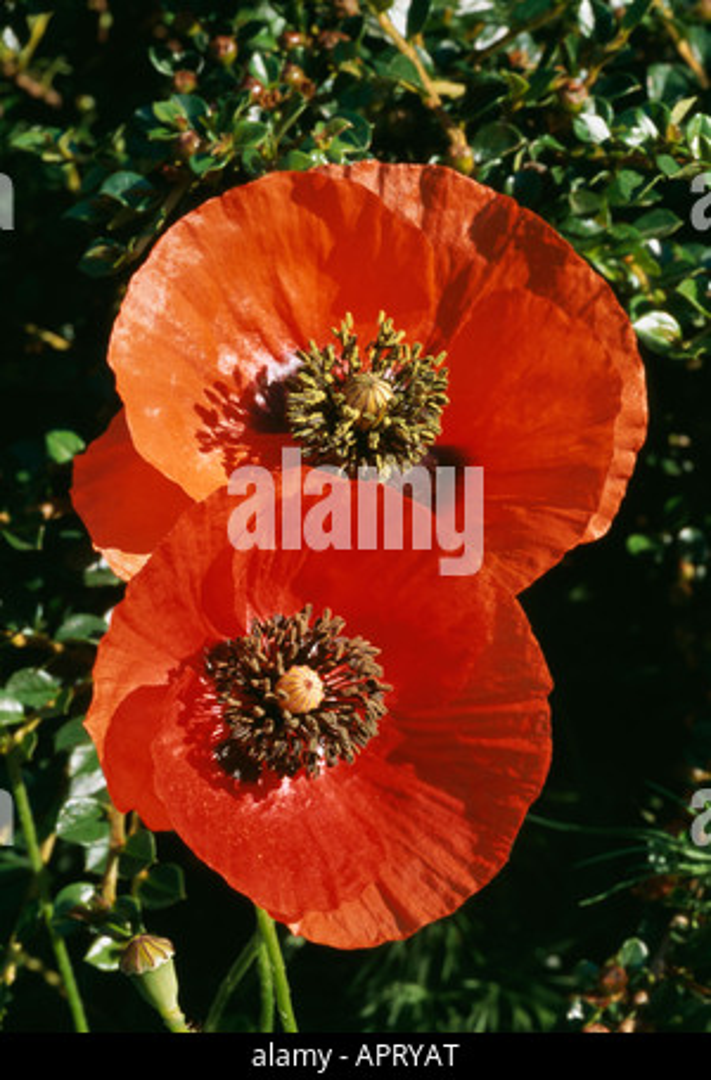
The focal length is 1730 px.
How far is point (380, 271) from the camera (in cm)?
26.0
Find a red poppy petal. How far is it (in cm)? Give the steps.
Location: (254, 311)
Edge pixels: (129, 420), (378, 200)
Span in pixels = sqrt((378 - 129)**2 + (420 - 200)**2) = 332 px
Real span ~ 5.0 cm
Distance from the camera = focal length * real span / span in pixels = 1730 * 5.0 / 332 = 26.1 cm
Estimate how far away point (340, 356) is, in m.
0.273
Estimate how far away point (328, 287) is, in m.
0.263
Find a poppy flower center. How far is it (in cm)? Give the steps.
Location: (295, 695)
Edge pixels: (216, 747), (378, 652)
Span in pixels = sqrt((378 - 216)**2 + (747 - 652)**2) = 188 px
Real span ~ 2.9 cm
Distance from the camera = focal length * real span / span in pixels = 1730 * 2.9 / 188 = 26.7 cm
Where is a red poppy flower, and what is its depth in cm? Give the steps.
Location: (363, 380)
Edge pixels: (112, 346), (638, 365)
Span in pixels = sqrt((638 - 112)**2 + (365 - 346)**2) = 526 px
Real span ~ 7.9 cm
Distance from the camera = focal length * real span / span in pixels = 1730 * 7.9 / 526 = 26.0 cm
